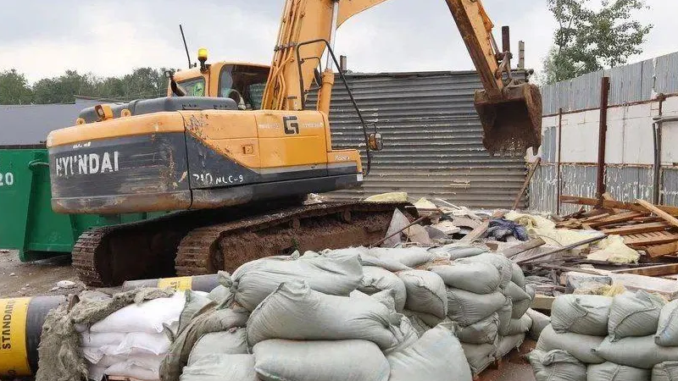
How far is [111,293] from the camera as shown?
5.34 meters

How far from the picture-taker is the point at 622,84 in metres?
11.7

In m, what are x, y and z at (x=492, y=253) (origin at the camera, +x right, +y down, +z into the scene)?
(1.05, 0.43, 4.87)

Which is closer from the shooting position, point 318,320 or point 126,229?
point 318,320

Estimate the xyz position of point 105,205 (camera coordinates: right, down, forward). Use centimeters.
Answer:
(-214, 14, 633)

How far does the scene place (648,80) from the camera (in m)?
10.9

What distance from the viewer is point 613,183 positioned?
12.1m

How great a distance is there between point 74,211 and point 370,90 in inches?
446

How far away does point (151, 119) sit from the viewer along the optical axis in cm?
603

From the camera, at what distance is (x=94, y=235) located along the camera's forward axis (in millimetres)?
7013

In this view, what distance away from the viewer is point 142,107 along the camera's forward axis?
6.69m

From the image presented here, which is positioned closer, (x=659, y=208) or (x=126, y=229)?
(x=126, y=229)

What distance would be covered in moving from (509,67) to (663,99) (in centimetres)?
255

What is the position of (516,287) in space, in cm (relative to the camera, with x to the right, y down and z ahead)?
(125, 68, 501)

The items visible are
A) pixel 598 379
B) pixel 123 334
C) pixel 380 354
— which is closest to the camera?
pixel 380 354

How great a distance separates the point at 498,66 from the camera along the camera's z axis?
951 centimetres

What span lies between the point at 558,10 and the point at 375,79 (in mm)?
10623

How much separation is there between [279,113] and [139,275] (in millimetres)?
2316

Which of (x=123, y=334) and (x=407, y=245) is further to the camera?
(x=407, y=245)

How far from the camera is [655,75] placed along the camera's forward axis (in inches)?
420

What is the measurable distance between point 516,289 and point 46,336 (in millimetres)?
3176

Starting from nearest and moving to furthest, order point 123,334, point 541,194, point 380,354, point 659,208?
point 380,354 → point 123,334 → point 659,208 → point 541,194

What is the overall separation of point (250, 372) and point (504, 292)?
9.18 feet
